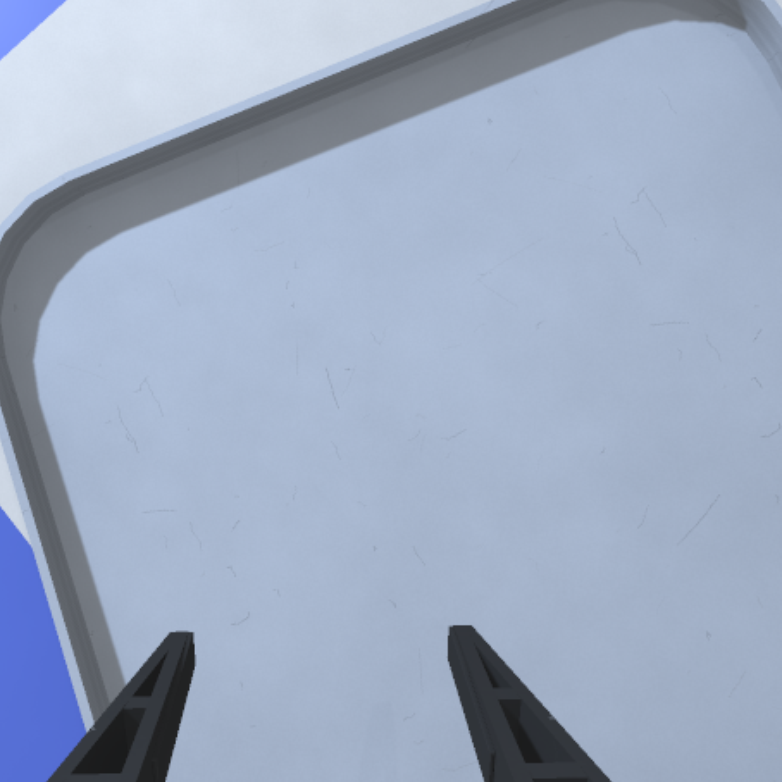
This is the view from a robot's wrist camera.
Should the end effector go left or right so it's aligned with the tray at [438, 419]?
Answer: right
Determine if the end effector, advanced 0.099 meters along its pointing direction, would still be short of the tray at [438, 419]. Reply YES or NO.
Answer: NO
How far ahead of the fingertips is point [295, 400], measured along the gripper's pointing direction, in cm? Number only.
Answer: 7.3
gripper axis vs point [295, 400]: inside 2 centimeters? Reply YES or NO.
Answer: NO
